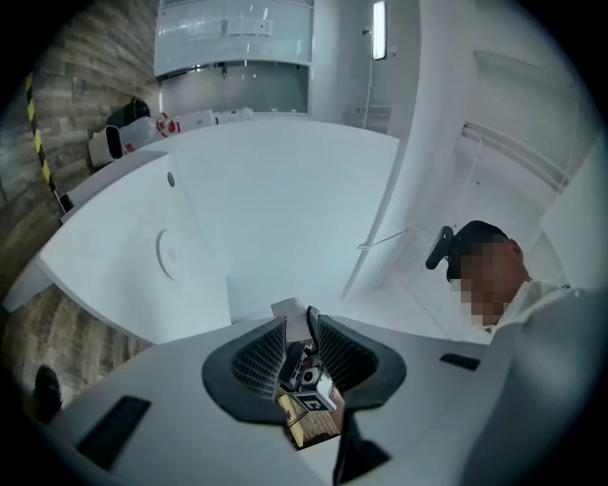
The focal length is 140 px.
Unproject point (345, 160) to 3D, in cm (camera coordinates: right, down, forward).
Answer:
(25.9, -51.6, 80.2)

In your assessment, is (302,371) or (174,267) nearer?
(302,371)

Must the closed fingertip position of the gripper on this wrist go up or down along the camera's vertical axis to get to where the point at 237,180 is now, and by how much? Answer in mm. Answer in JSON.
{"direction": "up", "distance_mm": 360}

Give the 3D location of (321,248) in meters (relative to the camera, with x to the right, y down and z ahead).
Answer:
(0.158, 0.041, 1.252)

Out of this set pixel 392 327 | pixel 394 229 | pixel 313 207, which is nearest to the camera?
pixel 313 207

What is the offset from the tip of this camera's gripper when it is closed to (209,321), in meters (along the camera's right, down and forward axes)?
(-0.389, 0.262, 0.368)

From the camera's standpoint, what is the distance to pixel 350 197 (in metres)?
1.02

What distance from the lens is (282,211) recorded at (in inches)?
33.53

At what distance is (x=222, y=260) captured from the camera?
88.1cm

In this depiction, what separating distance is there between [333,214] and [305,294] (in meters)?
1.11

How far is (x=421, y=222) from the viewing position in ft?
5.94

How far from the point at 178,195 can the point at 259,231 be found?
1.610 feet

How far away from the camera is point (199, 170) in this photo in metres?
0.52

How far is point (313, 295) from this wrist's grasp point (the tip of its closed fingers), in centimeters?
183.2

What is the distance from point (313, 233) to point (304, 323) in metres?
0.89

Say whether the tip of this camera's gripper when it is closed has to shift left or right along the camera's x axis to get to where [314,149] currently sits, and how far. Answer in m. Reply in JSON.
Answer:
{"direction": "right", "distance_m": 0.053}

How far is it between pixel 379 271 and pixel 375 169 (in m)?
1.82

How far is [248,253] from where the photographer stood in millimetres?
942

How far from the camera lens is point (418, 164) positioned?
41.05 inches

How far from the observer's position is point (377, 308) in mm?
2458

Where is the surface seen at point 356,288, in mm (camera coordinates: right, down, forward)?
(877, 739, 2236)

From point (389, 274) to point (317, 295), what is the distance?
1639mm

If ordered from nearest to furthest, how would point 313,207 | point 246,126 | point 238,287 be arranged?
point 246,126 < point 313,207 < point 238,287

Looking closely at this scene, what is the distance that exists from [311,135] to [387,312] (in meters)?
3.04

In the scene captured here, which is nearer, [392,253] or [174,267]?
[174,267]

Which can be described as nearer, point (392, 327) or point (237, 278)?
point (237, 278)

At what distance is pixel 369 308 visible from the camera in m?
2.48
